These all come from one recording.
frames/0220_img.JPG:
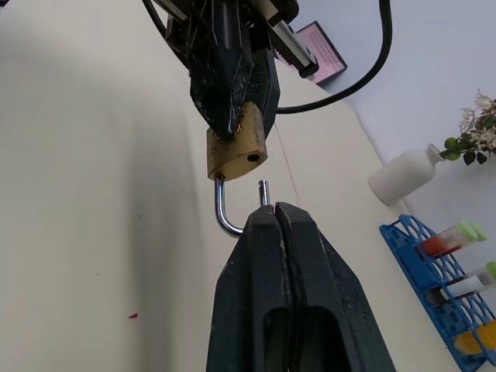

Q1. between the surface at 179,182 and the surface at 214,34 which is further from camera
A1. surface at 179,182

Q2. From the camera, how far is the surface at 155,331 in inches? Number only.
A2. 8.4

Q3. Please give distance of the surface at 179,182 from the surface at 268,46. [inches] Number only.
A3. 7.6

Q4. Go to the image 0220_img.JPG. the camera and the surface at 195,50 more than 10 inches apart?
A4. No

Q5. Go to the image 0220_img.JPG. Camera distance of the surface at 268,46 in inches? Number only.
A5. 5.8

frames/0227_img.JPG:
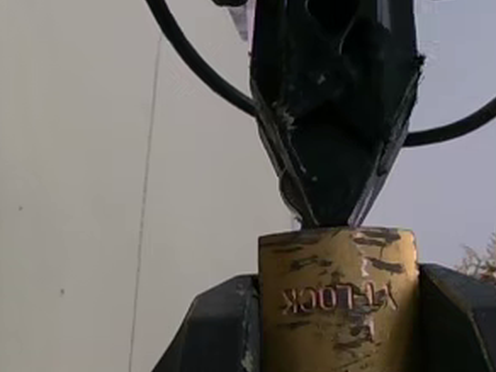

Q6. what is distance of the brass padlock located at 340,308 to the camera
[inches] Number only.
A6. 3.7

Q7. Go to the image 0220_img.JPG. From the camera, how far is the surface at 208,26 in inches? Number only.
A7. 4.6

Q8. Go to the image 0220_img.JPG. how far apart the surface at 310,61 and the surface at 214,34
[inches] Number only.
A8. 2.9

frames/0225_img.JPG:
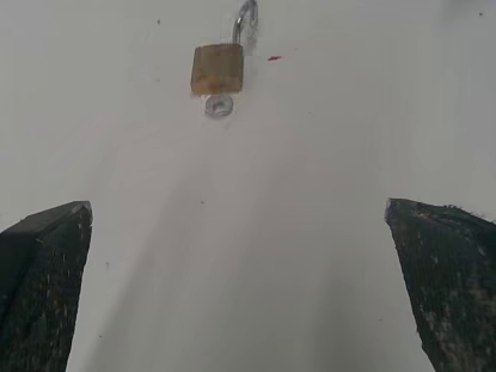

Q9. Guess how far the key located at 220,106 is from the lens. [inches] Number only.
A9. 8.3

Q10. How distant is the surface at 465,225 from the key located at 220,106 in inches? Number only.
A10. 5.7

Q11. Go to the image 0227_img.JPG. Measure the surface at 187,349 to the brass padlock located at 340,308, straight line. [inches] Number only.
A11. 1.1

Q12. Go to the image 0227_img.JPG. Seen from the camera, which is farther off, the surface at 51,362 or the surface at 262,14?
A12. surface at 51,362

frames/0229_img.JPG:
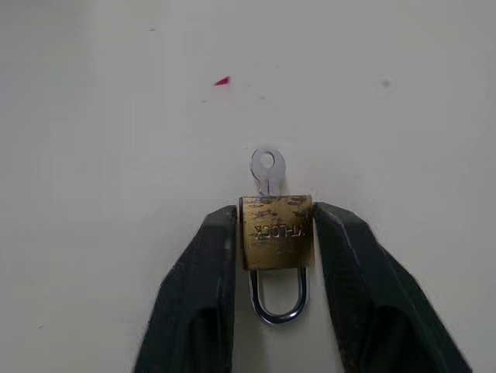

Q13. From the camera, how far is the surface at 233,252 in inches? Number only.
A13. 3.0

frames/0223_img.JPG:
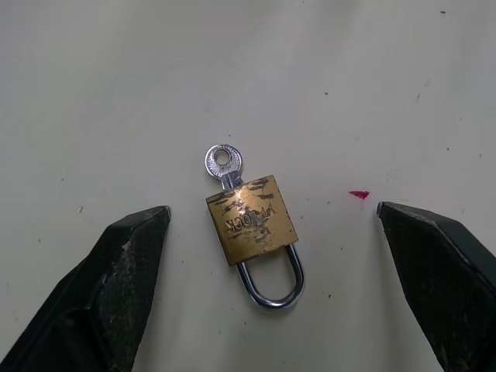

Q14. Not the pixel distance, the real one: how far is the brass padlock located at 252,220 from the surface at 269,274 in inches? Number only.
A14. 0.8

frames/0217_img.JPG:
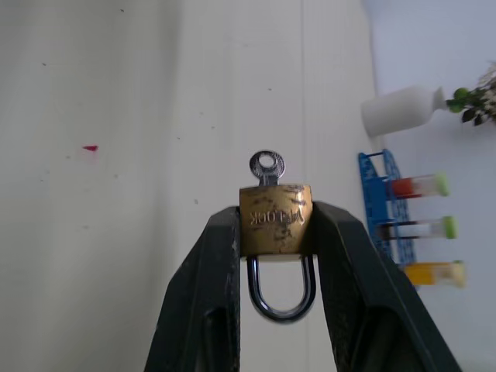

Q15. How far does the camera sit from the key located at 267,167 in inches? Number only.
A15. 4.1

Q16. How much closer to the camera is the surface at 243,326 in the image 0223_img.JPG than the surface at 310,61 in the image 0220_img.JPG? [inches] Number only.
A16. 2.7

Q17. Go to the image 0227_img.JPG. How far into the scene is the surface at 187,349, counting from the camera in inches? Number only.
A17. 2.9

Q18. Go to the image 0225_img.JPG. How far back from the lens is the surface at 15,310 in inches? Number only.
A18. 2.4

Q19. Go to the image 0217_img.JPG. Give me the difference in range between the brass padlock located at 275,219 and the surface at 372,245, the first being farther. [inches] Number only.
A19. 0.8

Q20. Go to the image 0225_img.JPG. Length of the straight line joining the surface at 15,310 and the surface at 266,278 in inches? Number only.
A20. 4.5

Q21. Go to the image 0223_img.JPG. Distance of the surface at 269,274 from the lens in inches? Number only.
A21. 4.1

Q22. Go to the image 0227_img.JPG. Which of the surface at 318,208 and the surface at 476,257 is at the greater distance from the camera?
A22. surface at 476,257

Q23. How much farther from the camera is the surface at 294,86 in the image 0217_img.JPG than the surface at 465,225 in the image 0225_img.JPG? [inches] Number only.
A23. 10.6

